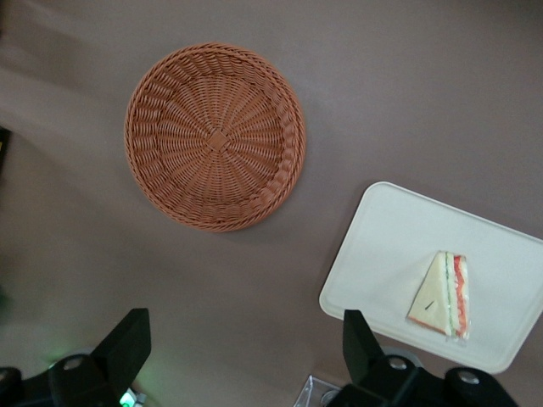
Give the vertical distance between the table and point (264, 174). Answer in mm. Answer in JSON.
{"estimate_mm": 16}
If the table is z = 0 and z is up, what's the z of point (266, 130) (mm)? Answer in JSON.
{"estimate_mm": 16}
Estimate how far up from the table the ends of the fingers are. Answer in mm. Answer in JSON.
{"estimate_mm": 428}
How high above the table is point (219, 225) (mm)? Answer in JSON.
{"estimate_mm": 57}
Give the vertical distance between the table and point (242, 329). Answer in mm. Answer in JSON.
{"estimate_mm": 0}
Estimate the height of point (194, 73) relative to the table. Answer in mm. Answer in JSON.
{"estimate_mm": 23}
